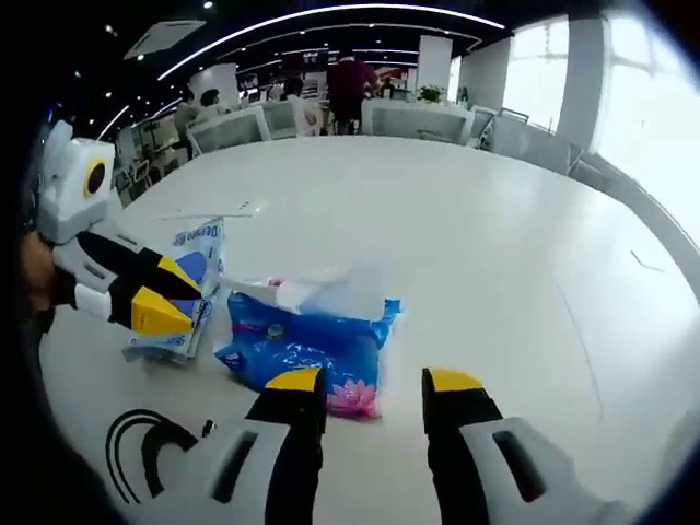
From the viewpoint of this photo, the wipes packet located at [206, 242] is 10.8 inches away.
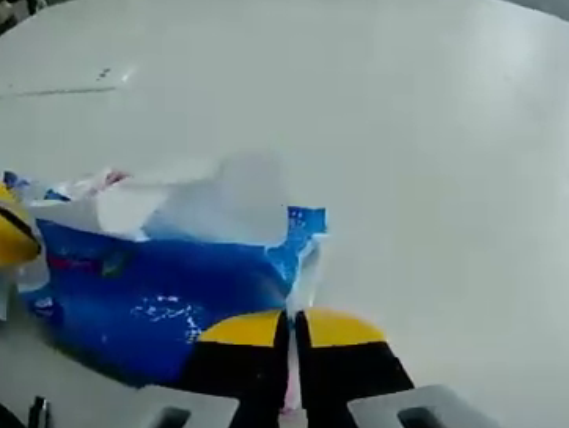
From the viewpoint of this photo, the desk located at [384, 77] is 12.7 inches away.
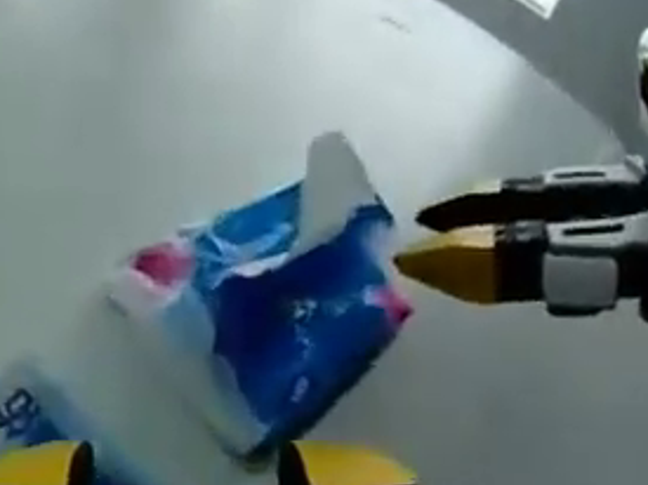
From the viewpoint of this photo, the point at [154, 304] is 7.4 inches away.
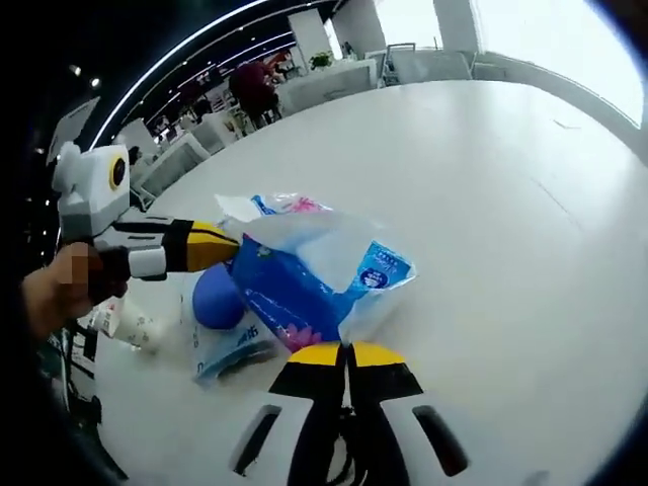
From the viewpoint of this photo, the point at [257, 189] is 15.8 inches away.
